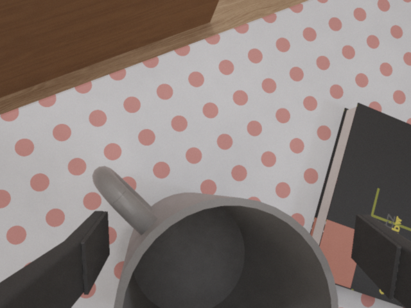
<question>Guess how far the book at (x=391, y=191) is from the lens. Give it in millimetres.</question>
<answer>240 millimetres.</answer>
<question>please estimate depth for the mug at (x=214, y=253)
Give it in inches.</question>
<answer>8.7 inches.</answer>
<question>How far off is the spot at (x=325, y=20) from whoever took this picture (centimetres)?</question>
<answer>26.4 centimetres.</answer>
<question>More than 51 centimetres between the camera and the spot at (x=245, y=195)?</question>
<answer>No.</answer>
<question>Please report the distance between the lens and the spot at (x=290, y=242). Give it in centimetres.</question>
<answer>14.4 centimetres.</answer>
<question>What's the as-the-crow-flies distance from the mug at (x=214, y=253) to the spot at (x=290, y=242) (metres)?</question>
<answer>0.089 metres.</answer>
